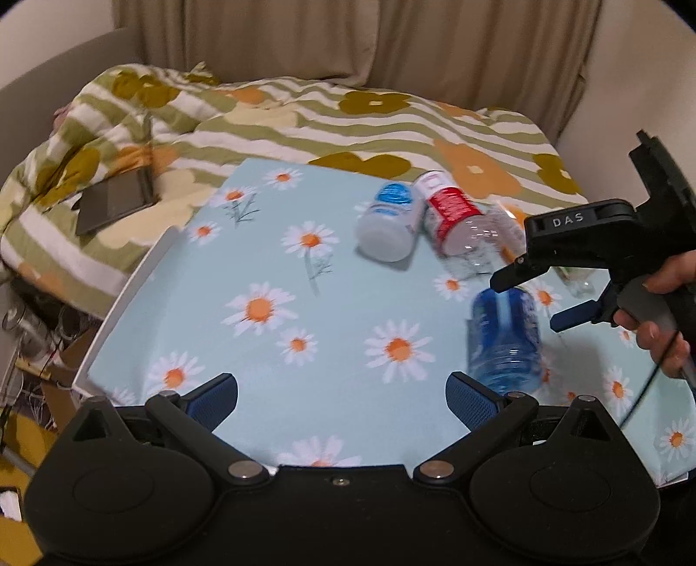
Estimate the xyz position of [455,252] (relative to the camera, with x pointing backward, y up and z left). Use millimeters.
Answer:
(-340, 55, -125)

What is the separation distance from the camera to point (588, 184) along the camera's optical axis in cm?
95.7

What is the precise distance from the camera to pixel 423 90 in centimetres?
121.3

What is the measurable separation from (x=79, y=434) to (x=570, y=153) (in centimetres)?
162.9

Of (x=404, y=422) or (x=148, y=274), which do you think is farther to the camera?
(x=148, y=274)

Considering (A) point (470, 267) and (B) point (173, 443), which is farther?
(A) point (470, 267)

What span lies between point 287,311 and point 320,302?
0.106 ft

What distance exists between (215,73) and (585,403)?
5.866 ft

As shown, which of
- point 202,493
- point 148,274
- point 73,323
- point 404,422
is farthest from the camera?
point 73,323

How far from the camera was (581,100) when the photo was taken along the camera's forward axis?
90.3 centimetres

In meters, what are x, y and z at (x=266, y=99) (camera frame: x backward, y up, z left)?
(-0.954, 0.706, 0.262)

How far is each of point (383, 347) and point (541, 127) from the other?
1.532m

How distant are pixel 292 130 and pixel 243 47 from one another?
74.4 centimetres

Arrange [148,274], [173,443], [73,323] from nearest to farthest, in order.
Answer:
[173,443] < [148,274] < [73,323]

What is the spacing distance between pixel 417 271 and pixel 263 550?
0.319 metres

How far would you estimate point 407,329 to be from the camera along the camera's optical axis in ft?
0.966

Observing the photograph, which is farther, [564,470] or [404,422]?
[404,422]

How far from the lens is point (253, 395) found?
0.245m

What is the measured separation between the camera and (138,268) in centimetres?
25.8

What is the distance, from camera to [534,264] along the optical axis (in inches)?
7.54

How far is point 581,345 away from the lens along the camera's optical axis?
30.2cm

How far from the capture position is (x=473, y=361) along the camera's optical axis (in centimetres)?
25.7

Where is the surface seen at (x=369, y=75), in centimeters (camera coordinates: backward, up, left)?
(-114.0, 96.8, -12.2)
